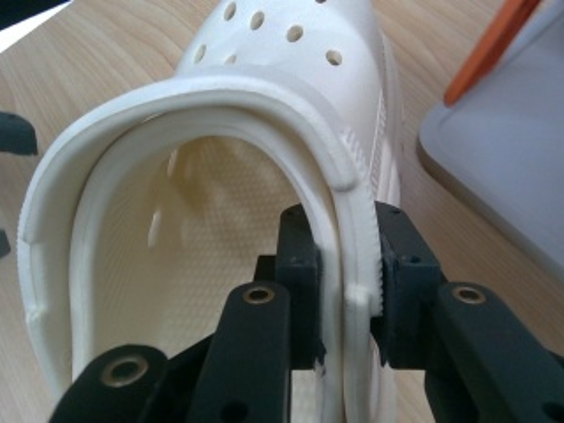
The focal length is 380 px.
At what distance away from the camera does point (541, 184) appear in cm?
18.4

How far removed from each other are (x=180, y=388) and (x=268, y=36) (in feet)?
0.337

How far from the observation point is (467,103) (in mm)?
206

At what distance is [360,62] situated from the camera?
0.383 ft

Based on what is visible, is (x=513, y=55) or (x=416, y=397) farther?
(x=513, y=55)

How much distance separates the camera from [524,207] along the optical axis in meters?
0.182

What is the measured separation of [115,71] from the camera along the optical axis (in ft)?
0.918

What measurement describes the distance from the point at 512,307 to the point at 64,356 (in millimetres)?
182

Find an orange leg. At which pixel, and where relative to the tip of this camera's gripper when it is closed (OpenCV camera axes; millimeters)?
(489, 46), offset (84, -87, 68)

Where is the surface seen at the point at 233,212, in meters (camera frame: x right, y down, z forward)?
(-0.022, 0.000, 0.177)

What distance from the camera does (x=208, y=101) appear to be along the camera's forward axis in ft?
0.255

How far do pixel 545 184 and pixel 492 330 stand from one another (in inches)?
6.42

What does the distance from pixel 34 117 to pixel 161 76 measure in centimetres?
9.6

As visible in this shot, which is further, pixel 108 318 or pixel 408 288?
pixel 108 318

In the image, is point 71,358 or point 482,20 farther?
point 482,20

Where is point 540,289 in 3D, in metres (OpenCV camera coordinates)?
(0.124, 0.038, 0.175)

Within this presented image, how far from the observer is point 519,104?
7.86 inches

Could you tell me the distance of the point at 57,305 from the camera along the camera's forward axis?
0.341ft
